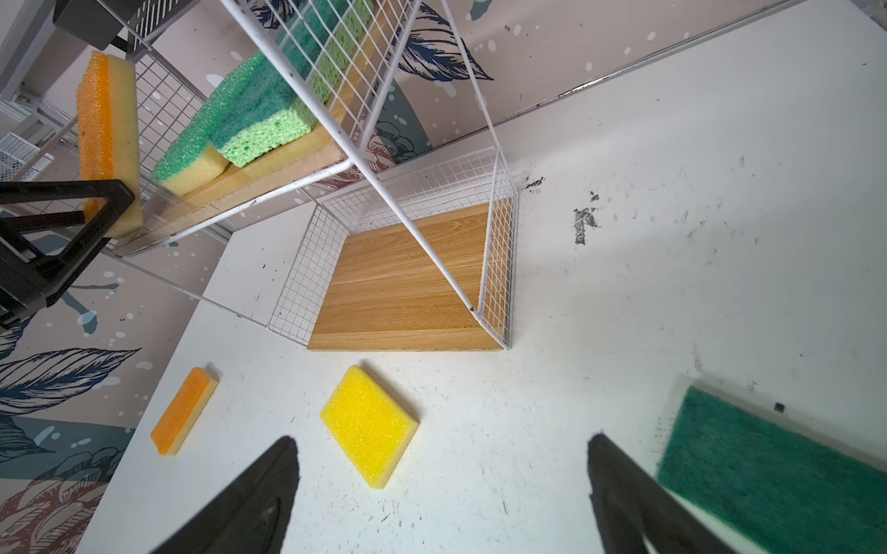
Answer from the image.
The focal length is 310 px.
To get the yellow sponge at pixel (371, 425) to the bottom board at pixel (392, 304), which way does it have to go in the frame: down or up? Up.
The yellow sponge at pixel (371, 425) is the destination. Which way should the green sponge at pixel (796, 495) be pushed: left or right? Left.
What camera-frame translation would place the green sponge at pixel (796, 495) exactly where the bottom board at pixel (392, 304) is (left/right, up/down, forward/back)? Left: 27.0 cm, up: 8.1 cm and forward: 22.7 cm.
